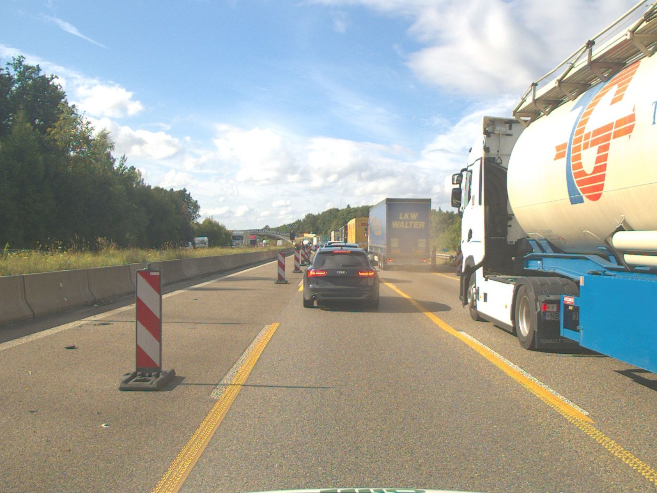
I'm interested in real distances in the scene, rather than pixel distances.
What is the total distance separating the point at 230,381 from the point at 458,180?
845 cm

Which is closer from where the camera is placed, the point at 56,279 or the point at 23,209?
the point at 56,279

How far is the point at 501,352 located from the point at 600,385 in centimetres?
233

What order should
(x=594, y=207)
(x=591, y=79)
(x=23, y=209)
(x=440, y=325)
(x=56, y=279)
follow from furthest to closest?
1. (x=23, y=209)
2. (x=56, y=279)
3. (x=440, y=325)
4. (x=591, y=79)
5. (x=594, y=207)

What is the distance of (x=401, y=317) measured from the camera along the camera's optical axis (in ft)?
46.1

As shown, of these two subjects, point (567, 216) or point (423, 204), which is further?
point (423, 204)

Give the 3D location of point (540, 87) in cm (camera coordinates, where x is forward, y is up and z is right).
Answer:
(970, 222, 313)

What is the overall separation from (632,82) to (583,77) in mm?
1853

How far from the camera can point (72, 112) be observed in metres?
72.6

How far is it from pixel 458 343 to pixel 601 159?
4.09 metres

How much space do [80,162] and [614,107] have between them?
71.1 meters

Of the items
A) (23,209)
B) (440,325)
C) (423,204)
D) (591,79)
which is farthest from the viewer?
(23,209)

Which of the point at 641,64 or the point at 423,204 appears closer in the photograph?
the point at 641,64

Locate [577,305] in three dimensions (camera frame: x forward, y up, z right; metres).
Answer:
(8.22, -0.70, 3.10)

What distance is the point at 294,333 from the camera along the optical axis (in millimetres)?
11283

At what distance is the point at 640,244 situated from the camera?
6.65 meters

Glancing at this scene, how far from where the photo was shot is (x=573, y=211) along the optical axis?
8.58 metres

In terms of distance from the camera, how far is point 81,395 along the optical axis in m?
6.80

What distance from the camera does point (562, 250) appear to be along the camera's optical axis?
1009cm

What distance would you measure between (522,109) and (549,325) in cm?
349

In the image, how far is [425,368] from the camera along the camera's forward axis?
8331mm

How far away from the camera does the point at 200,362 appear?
8.59 m

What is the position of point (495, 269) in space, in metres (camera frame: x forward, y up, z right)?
(12.90, -0.43, 3.26)
